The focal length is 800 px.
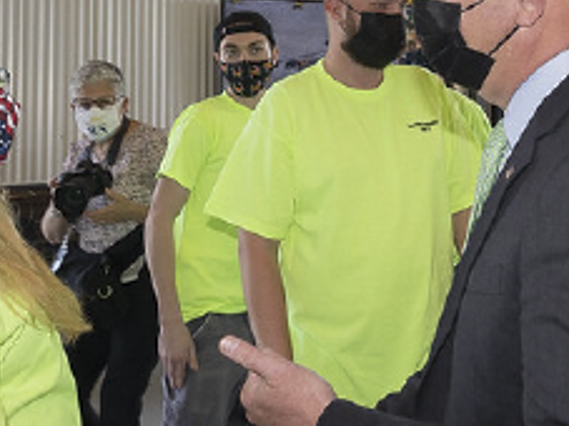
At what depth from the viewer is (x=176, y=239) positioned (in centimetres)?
286

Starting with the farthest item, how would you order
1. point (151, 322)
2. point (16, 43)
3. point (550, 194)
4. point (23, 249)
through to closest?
point (16, 43) > point (151, 322) > point (23, 249) > point (550, 194)

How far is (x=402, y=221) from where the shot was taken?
2068 millimetres

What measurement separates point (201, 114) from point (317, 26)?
4847 millimetres

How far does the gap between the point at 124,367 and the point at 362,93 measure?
1.84 m

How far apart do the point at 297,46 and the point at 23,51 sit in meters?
2.43

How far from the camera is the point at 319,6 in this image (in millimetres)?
7525

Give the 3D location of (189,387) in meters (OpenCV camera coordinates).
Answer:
(-0.30, 0.55, 2.56)

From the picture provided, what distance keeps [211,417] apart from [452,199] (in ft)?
3.35

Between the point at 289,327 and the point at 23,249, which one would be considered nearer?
the point at 23,249

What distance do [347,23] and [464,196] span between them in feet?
1.92

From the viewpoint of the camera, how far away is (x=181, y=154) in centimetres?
275

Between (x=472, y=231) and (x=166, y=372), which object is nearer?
(x=472, y=231)

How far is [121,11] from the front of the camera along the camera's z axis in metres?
6.86

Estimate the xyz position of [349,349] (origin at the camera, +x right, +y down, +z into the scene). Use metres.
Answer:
(0.17, 0.35, 2.05)

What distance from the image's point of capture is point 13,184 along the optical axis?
21.3 feet

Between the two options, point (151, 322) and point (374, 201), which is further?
point (151, 322)

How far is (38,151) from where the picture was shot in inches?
258

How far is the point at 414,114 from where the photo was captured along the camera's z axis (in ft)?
7.16

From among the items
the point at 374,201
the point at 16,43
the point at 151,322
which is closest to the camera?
the point at 374,201

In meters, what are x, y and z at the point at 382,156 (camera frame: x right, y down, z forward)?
(0.26, -0.15, 2.10)

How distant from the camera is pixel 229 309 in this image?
269 cm

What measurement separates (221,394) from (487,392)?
1.63 metres
